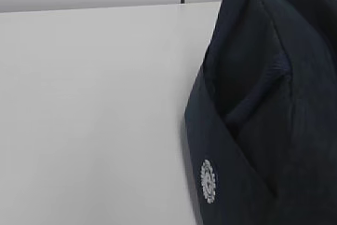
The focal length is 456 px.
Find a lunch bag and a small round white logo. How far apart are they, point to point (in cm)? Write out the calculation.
Lunch bag: pixel (300, 146), depth ≈ 25.1 cm
Small round white logo: pixel (208, 179), depth ≈ 34.4 cm
Difference in the image plane ≈ 5.5 cm
Depth difference = 34.4 - 25.1 = 9.3 cm
Distance = √(difference in the image plane² + depth difference²) = √(5.5² + 9.3²) = 10.8 cm
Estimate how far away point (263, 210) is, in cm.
27.2
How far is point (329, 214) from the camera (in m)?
0.256
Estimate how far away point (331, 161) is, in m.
0.250
